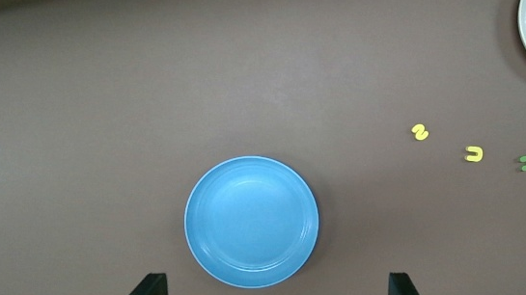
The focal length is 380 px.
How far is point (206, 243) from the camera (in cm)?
56.2
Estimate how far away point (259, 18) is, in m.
0.57
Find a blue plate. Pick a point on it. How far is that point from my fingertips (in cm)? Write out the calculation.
Where the fingertips would meet: pixel (279, 280), depth: about 16.4 cm
Blue plate: pixel (252, 221), depth: about 56.7 cm
Ahead = object depth - fingertip depth = 56.7 - 16.4 = 40.3 cm
Right of the fingertips: about -6.7 cm
Down from the fingertips: about 6.2 cm
Distance = sqrt(ahead^2 + right^2 + down^2) = sqrt(40.3^2 + (-6.7)^2 + 6.2^2) = 41.3 cm
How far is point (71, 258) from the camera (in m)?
0.57
